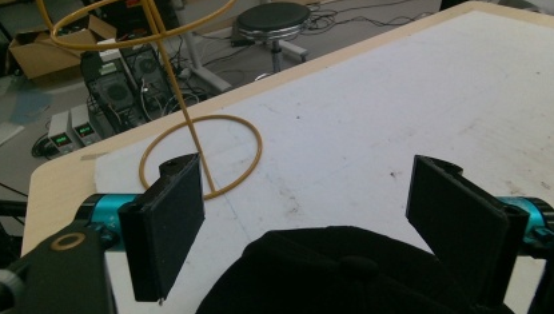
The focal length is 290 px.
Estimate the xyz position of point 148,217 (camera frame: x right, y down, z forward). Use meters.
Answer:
(-0.030, 0.014, 0.069)

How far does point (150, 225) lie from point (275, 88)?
0.42m

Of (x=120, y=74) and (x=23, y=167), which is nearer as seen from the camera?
(x=120, y=74)

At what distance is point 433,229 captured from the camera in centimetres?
8.9

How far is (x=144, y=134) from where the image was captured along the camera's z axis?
0.43 m

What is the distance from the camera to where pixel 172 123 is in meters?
0.44

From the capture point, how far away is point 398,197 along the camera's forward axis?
295mm

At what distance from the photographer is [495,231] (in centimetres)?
6.5

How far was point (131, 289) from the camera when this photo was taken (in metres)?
0.26

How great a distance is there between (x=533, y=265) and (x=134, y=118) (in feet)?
4.94

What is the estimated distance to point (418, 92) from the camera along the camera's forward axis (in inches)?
16.64

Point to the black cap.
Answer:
[355,278]

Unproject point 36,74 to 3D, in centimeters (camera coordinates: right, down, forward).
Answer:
(-164.6, -56.7, 197.3)

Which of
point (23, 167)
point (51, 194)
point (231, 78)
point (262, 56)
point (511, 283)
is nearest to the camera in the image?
point (511, 283)

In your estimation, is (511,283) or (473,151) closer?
(511,283)

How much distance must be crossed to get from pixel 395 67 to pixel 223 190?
13.98 inches

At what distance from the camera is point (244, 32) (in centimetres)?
111.5
